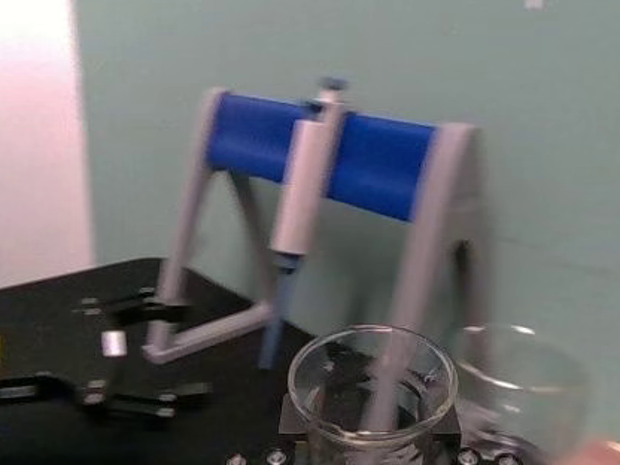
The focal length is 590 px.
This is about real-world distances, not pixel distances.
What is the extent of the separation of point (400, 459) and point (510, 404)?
10.52 inches

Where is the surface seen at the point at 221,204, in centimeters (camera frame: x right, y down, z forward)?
(-11.4, -3.6, 76.9)

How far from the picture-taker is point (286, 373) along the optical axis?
0.591 metres

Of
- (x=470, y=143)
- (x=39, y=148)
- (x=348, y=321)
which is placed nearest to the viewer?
(x=470, y=143)

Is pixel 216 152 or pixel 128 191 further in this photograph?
pixel 128 191

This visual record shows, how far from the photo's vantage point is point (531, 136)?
1.433ft

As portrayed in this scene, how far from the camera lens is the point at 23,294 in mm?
722

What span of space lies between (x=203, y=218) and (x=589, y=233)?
1.700ft

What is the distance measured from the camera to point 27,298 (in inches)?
28.00

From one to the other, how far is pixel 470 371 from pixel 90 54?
81.8 cm

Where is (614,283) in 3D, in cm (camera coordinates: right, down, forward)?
(22.0, 3.7, 41.0)

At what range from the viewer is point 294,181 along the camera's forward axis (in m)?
0.447

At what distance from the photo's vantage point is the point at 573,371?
39.7 centimetres

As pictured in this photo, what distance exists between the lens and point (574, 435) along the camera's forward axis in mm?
454

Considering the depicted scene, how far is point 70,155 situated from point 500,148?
0.786 metres

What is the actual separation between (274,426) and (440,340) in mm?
169

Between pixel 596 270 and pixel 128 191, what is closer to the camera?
pixel 596 270

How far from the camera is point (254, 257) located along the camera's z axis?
2.235 feet

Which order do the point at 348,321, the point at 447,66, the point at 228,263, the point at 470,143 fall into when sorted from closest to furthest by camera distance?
1. the point at 470,143
2. the point at 447,66
3. the point at 348,321
4. the point at 228,263

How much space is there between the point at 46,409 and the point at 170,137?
0.413 metres

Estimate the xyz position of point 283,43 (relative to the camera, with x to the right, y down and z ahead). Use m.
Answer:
(-0.027, -0.199, 0.619)

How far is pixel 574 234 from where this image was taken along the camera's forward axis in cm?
42.6

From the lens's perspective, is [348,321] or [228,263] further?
[228,263]
